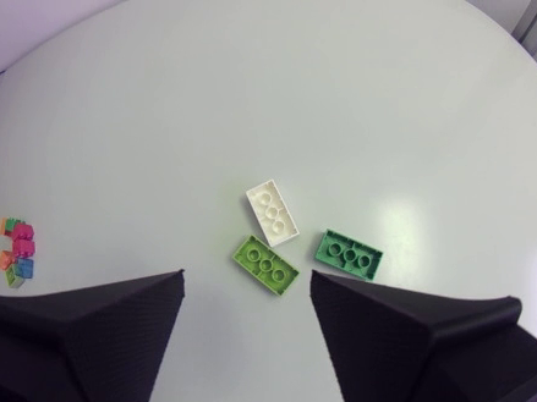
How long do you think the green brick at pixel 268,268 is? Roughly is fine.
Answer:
6 cm
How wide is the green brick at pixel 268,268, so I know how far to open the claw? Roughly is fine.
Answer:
3 cm
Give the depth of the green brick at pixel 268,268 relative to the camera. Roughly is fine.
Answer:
27 cm
